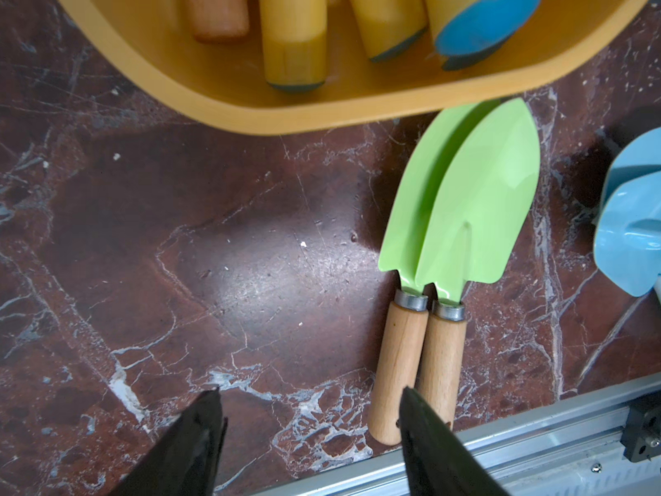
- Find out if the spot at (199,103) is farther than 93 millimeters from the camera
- No
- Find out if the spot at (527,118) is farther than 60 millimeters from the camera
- Yes
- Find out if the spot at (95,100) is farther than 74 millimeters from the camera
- Yes
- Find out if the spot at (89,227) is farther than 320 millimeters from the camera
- No
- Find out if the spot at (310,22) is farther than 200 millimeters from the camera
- No
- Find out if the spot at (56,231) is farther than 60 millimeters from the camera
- Yes
